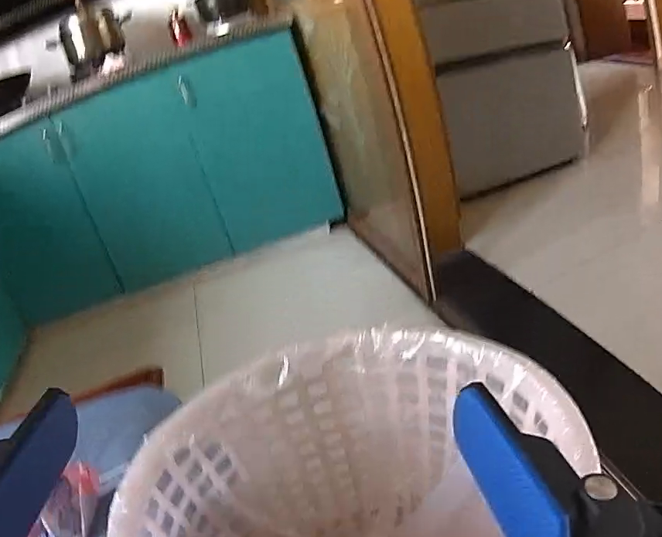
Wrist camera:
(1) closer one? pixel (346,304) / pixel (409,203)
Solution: That's pixel (409,203).
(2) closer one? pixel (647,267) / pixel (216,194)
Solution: That's pixel (647,267).
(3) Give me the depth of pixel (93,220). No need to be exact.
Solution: The depth is 1.4 m.
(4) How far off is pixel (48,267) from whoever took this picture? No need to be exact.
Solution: That's 1.4 m.
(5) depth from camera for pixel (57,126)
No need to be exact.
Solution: The depth is 1.3 m.
